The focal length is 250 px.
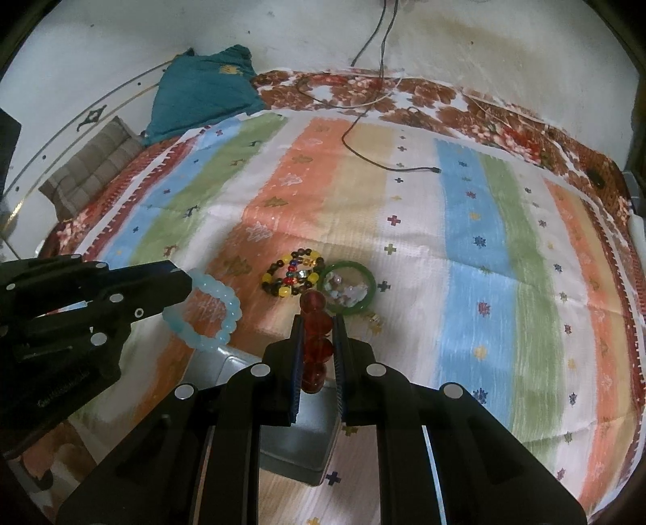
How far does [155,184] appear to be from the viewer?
17.87 inches

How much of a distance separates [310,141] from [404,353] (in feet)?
1.49

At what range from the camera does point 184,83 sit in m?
0.61

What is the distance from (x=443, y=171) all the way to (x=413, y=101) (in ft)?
1.21

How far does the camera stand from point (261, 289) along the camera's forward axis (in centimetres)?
29.8

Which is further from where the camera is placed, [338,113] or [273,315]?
[338,113]

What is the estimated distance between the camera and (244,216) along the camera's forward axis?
1.209ft

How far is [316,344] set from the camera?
0.11m

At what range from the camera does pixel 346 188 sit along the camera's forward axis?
0.40m

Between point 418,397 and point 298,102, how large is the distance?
31.50 inches

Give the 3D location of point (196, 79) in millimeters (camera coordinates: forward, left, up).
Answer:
(613, 446, 656)

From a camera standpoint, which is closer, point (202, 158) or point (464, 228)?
point (464, 228)

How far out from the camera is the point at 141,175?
487 mm

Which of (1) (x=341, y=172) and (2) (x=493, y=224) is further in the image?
(1) (x=341, y=172)

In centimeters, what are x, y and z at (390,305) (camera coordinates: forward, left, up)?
(28.0, -8.0, -4.7)

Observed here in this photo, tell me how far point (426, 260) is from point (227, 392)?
29.6cm

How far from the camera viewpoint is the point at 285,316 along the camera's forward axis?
278 millimetres

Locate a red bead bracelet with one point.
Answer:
[316, 343]
